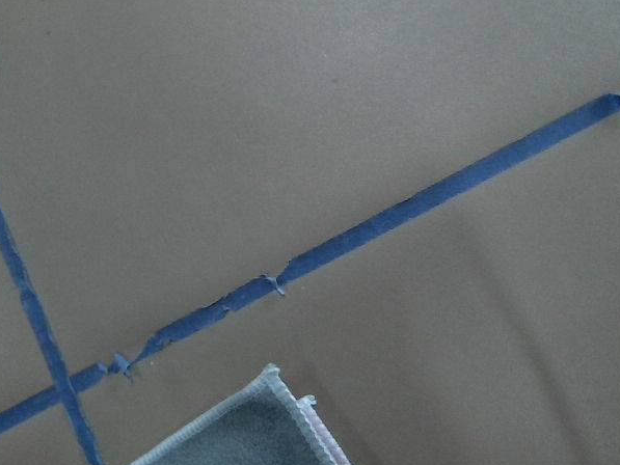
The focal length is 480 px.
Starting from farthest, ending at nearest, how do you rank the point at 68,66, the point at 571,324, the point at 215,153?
the point at 68,66, the point at 215,153, the point at 571,324

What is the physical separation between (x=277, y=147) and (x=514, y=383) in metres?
0.160

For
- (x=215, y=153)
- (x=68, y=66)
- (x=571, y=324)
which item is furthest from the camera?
(x=68, y=66)

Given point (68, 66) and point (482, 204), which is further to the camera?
point (68, 66)

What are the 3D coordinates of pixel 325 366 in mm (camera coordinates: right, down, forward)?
(8, 66, 236)

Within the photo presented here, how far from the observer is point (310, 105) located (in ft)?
0.806

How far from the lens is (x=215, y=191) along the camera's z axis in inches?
9.95

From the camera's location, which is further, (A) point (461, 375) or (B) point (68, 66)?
(B) point (68, 66)

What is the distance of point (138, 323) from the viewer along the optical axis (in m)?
0.256

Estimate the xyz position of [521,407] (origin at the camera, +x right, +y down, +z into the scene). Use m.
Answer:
(0.096, 0.080, 0.218)

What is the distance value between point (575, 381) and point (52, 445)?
0.266 meters

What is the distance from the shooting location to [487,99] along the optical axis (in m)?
0.229

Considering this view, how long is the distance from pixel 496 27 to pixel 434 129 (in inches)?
2.28

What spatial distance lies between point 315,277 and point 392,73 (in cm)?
10.9

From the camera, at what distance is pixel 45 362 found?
0.265 metres

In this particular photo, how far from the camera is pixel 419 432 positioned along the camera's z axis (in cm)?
22.6

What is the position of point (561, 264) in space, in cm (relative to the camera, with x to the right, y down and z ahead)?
(11.5, 1.5, 21.8)

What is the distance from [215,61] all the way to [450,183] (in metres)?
0.139

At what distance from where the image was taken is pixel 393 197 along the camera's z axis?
23.5 centimetres

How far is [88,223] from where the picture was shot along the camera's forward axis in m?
0.266

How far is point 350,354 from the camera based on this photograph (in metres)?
0.234

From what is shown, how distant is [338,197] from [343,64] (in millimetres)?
68
